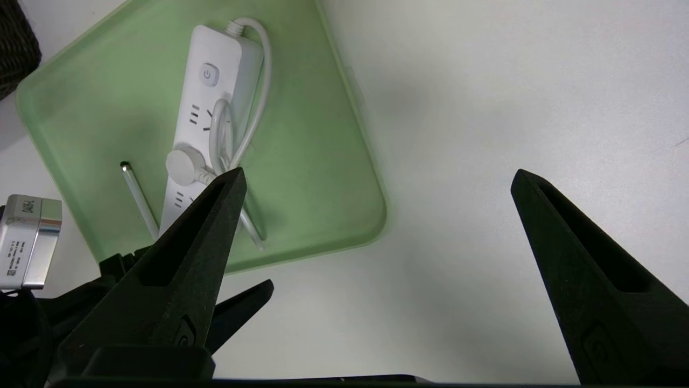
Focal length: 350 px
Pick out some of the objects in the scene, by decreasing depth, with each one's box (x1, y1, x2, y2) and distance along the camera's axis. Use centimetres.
- white stylus pen: [120, 161, 159, 240], 37.9 cm
- green tray: [17, 0, 386, 272], 36.1 cm
- white power strip: [160, 25, 263, 235], 27.3 cm

